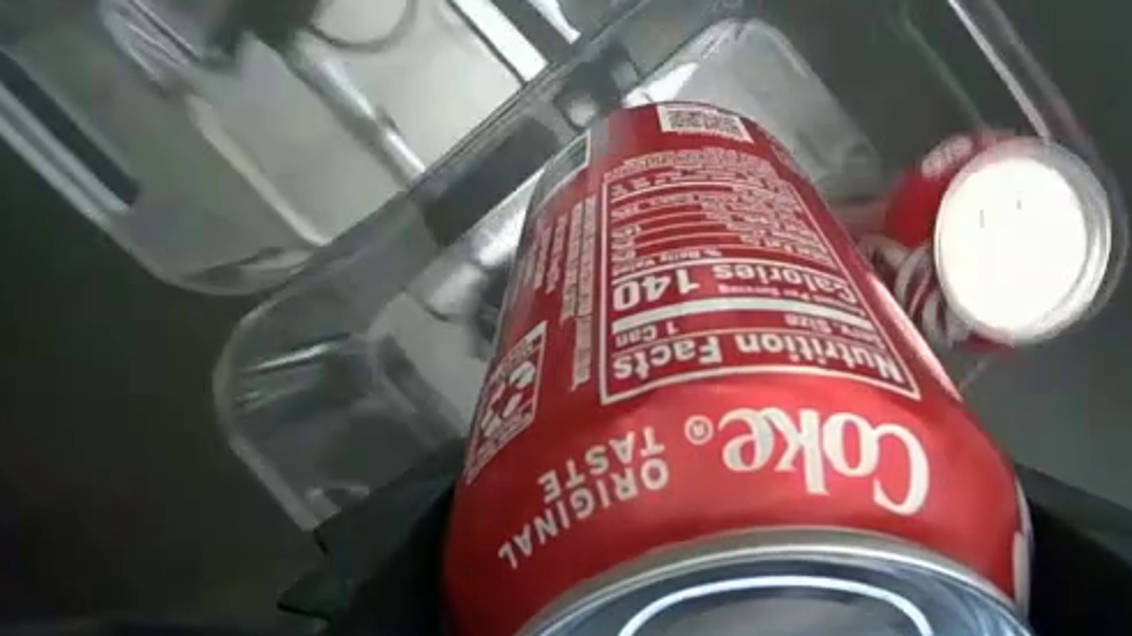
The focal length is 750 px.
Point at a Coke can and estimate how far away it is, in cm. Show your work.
Pixel: (992, 250)
Endpoints: (929, 153), (1067, 326)
Size in pixels = sqrt((1067 - 929)^2 + (326 - 153)^2) = 221 px
Physical size ≈ 6.4 cm
Distance = focal length * physical size / size in pixels = 750 * 6.4 / 221 = 21.7 cm
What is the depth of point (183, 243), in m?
0.31
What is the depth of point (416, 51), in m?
0.31
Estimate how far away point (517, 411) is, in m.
0.08
